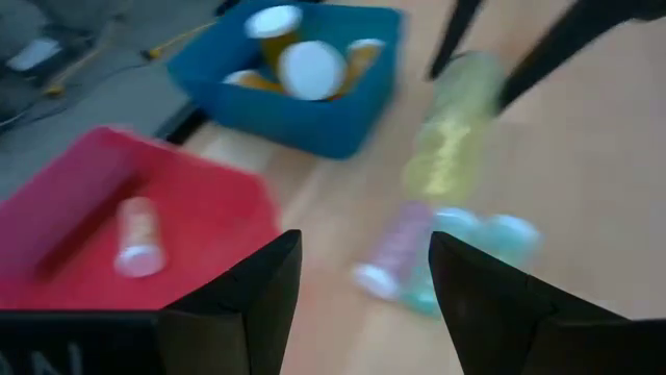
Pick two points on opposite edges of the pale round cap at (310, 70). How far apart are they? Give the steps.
True size ~ 5.4 cm
Endpoints: (279, 70), (344, 70)
Apparent size = 344 - 279 = 65 px
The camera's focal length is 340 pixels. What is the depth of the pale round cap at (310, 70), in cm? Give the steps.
Distance = focal length * true size / apparent size = 340 * 5.4 / 65 = 28.2 cm
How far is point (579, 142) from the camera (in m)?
0.252
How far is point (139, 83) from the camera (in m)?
2.122
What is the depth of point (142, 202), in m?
0.281
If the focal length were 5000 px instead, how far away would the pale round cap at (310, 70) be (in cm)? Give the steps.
Distance = focal length * true size / apparent size = 5000 * 5.4 / 65 = 415.4 cm
